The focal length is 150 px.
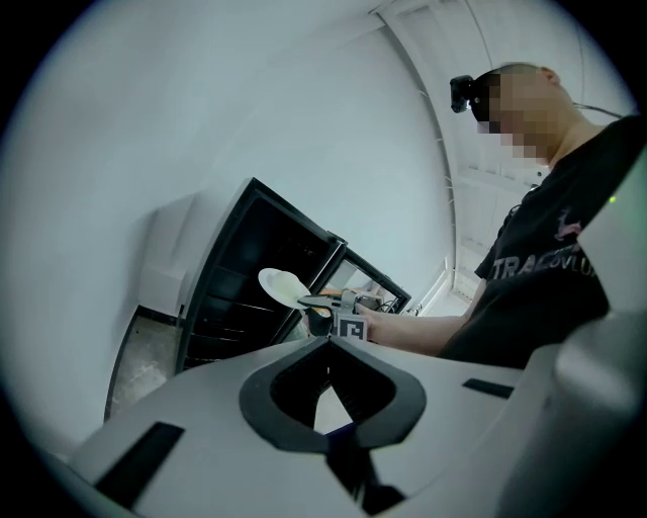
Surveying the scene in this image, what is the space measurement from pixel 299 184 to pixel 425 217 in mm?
1674

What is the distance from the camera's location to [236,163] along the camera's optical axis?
0.620 m

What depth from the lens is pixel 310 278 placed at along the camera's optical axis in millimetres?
517

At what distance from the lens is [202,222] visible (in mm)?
643

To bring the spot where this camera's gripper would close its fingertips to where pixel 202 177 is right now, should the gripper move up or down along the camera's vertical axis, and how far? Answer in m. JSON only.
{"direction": "up", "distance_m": 0.450}

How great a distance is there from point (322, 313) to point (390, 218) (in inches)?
53.50

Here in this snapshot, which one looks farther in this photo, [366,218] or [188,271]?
[366,218]

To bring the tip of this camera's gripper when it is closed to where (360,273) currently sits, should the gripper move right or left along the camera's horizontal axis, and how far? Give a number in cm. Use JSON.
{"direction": "right", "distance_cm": 12.4}

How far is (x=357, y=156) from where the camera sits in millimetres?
941

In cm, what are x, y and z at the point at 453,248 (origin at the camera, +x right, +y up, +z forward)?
(283.7, 26.6, 276.9)

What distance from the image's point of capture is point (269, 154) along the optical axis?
0.685m

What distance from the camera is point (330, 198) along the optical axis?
39.34 inches

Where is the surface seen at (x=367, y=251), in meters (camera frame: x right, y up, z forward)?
(0.414, 0.087, 1.436)

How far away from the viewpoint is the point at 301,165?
2.630ft

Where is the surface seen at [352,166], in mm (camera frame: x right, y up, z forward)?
(195, 658, 959)

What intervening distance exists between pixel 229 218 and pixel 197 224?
0.498 metres

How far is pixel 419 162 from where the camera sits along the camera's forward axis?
4.140 ft

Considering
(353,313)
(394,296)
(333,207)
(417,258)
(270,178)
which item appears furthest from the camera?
(417,258)

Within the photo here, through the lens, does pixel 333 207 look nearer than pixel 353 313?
No

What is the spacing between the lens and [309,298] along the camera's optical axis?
0.357 metres

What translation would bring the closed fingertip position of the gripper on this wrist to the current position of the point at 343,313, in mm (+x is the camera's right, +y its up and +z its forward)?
(29, -50, 179)

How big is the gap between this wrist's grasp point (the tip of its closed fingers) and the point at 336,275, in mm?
430

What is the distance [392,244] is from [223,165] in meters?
1.622

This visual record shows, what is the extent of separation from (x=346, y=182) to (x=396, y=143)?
655 mm

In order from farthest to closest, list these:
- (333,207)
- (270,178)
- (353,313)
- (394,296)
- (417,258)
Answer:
(417,258) → (333,207) → (270,178) → (394,296) → (353,313)

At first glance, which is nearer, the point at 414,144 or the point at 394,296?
the point at 394,296

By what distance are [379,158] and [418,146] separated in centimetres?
60.9
